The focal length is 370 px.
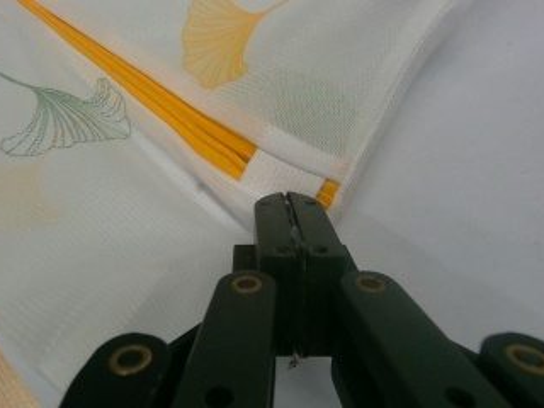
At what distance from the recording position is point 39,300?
0.104 meters

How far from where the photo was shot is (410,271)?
10.6 centimetres

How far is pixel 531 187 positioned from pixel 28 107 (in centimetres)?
18.3

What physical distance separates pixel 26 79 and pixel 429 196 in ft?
0.552

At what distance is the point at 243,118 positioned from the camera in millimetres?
111

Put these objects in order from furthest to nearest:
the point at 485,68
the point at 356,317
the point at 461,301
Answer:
the point at 485,68, the point at 461,301, the point at 356,317

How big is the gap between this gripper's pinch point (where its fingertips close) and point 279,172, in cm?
1.9

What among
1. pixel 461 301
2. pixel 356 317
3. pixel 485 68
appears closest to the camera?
pixel 356 317

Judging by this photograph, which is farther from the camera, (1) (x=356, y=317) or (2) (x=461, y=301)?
(2) (x=461, y=301)

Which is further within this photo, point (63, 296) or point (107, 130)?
point (107, 130)

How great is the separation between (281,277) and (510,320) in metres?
0.065

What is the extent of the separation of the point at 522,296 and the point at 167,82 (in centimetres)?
12.3

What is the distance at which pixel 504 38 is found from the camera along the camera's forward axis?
0.419 feet

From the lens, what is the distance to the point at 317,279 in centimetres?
7.4

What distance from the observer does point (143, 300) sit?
9.8 centimetres

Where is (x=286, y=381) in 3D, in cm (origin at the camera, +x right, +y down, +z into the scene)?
(0.3, 4.3, 8.8)

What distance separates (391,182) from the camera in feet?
0.338

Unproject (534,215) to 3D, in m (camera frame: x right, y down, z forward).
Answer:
(0.072, 0.003, 0.104)

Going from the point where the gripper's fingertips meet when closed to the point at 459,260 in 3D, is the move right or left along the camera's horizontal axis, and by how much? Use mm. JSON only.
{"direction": "right", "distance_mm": 48}

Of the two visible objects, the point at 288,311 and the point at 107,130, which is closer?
the point at 288,311

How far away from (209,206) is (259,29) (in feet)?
0.218

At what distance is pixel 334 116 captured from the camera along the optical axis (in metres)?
0.105

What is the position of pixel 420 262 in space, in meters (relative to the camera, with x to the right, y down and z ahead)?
(0.042, 0.017, 0.106)

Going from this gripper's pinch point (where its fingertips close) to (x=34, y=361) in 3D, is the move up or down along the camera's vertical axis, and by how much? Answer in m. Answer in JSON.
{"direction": "down", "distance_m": 0.037}

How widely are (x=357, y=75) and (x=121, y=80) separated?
8.4cm

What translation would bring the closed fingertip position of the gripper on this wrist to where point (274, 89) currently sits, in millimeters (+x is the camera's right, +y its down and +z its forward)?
(-3, -42, 1)

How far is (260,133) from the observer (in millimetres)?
106
